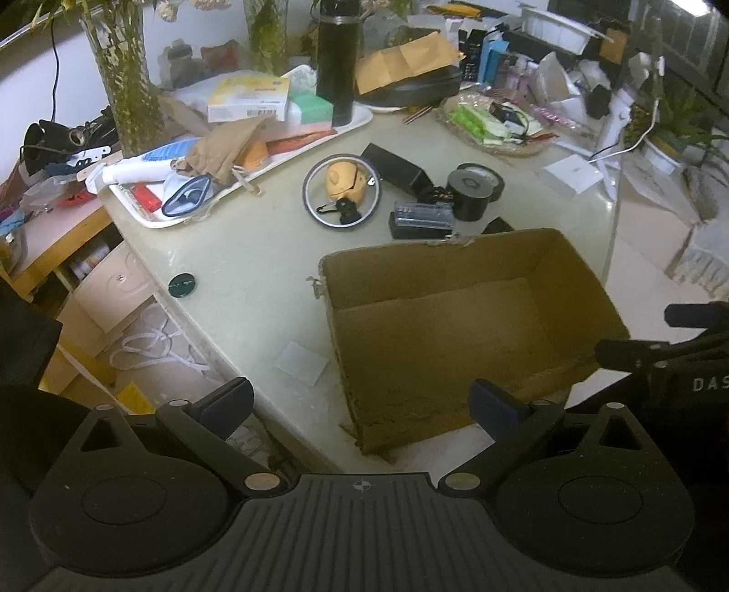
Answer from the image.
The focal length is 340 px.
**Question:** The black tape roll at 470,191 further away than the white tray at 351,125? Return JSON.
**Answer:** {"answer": false}

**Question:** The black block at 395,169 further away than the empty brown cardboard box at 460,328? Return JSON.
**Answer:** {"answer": true}

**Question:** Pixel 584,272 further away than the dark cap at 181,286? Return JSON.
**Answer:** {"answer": false}

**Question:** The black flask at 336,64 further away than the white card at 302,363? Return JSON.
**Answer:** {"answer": true}

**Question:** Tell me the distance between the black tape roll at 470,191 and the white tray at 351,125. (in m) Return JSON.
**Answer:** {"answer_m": 0.249}

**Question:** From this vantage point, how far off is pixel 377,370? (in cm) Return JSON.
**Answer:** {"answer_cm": 27.4}

